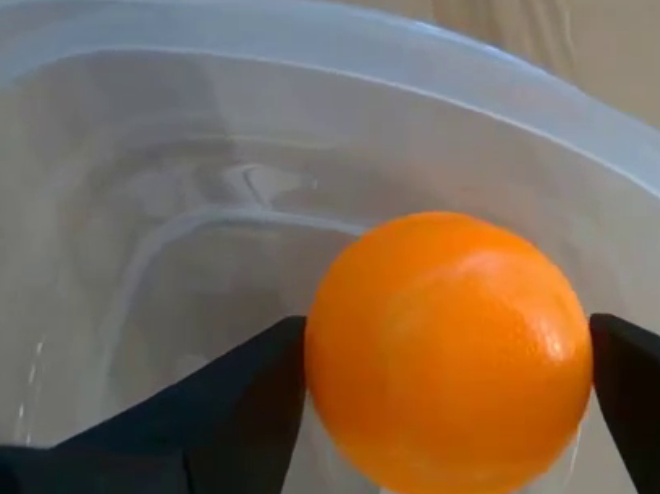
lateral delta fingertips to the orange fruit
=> Left: 4 mm.
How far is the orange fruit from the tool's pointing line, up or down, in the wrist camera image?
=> Up: 13 mm.
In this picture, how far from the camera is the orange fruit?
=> 85 mm.
